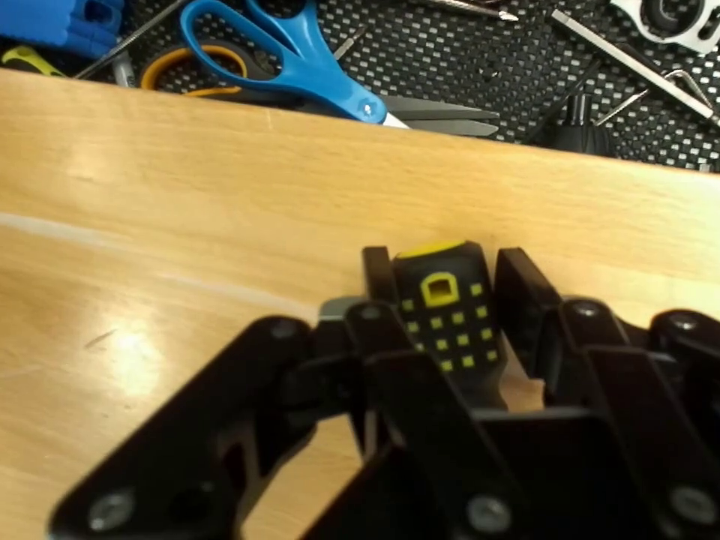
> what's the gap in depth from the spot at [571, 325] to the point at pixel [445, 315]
4 cm.
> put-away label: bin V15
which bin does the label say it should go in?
bin V15
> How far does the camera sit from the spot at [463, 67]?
28 cm.
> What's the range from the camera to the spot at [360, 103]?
28 cm.
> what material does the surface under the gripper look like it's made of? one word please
wood
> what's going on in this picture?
a black gripper is reaching around a black object with yellow markings on a wooden surface, with scissors and other tools lying along the top.
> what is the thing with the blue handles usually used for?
it's used for cutting things like paper or tape.
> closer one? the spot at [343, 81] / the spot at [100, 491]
The spot at [100, 491].
